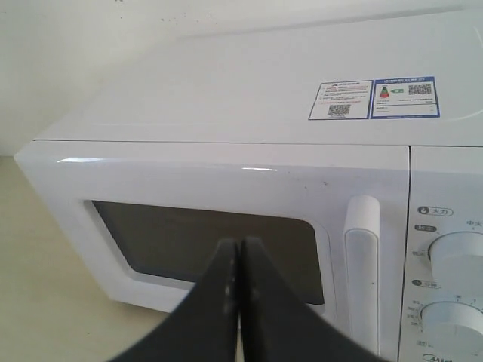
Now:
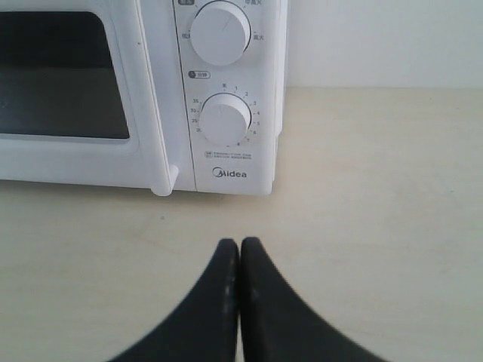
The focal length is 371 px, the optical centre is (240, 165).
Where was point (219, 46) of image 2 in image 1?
[468, 279]
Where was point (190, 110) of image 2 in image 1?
[407, 308]
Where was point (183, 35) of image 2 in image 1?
[414, 252]
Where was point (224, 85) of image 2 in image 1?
[458, 296]
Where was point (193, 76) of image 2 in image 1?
[418, 284]
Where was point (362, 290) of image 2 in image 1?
out of view
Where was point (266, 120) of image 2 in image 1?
out of view
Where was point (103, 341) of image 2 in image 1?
out of view
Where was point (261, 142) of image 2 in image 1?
out of view
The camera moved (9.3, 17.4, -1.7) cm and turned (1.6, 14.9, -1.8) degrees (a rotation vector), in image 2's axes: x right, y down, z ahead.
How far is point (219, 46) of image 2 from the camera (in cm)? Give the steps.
In image 1: (468, 279)
Lens distortion: small
With the camera's turn undone = (468, 279) rotated by (-1.6, -14.9, 1.8) degrees = (349, 282)
Parallax in y = 282 - 46 = 236 px
Pixels from centre = 282 - 165 = 117 px
Depth = (focal length * move down - pixels from centre * move ahead) / parallax = (371 * 17.4 - 117 * (-1.7)) / 236 = (6455.4 - (-198.9)) / 236 = 6654.3 / 236 = 28.2 cm
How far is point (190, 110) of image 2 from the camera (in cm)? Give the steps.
In image 1: (407, 308)
Lens distortion: small
With the camera's turn undone = (407, 308) rotated by (-1.6, -14.9, 1.8) degrees = (298, 312)
Parallax in y = 312 - 110 = 202 px
Pixels from centre = 312 - 165 = 147 px
Depth = (focal length * move down - pixels from centre * move ahead) / parallax = (371 * 17.4 - 147 * (-1.7)) / 202 = (6455.4 - (-249.9)) / 202 = 6705.3 / 202 = 33.2 cm
